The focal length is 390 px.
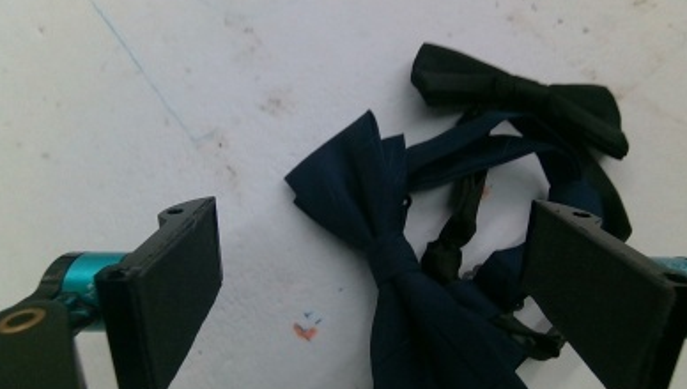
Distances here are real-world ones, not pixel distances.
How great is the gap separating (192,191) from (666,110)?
23.3cm

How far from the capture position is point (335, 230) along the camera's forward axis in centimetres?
16.2

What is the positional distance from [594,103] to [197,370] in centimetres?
20.9

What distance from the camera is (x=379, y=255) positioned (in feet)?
0.465

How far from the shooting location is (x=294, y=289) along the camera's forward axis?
0.513ft

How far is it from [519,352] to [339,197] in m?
0.084

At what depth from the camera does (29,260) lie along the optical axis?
6.37 inches

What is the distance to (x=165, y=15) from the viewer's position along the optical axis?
224 mm

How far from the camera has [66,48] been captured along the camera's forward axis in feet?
0.701

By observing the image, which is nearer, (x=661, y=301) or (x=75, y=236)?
(x=661, y=301)

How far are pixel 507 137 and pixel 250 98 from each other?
4.89 inches

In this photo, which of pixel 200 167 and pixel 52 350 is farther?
pixel 200 167

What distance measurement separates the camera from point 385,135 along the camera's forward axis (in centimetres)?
18.7

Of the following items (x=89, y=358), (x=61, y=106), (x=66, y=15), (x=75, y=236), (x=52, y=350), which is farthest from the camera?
(x=66, y=15)

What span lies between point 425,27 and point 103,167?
18.4cm

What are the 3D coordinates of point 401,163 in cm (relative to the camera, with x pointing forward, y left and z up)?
(16.0, -2.4, 1.3)

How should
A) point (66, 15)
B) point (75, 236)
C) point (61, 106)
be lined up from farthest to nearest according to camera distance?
point (66, 15), point (61, 106), point (75, 236)

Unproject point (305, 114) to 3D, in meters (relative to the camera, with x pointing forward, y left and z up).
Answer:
(0.193, 0.019, 0.040)

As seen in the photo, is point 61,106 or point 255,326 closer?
point 255,326

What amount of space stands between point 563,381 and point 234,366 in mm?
123

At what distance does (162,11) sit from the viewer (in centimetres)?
22.5

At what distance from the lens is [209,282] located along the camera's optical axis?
9.5 centimetres

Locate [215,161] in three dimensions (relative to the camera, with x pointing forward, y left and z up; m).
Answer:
(0.182, 0.061, 0.016)
